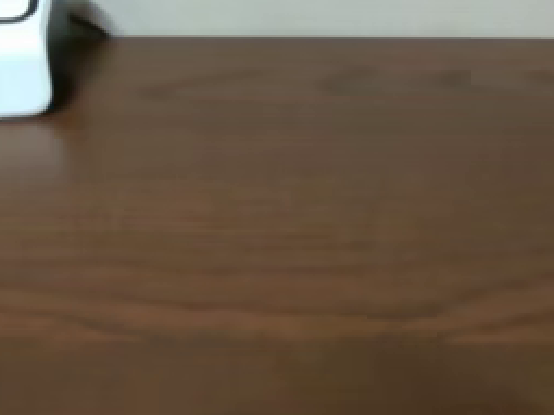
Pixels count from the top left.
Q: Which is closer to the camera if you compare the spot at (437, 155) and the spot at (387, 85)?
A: The spot at (437, 155)
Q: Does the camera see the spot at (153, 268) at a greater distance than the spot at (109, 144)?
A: No
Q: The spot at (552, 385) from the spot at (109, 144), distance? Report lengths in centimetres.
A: About 30.3 cm
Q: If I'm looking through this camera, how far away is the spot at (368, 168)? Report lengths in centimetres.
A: About 42.7 cm
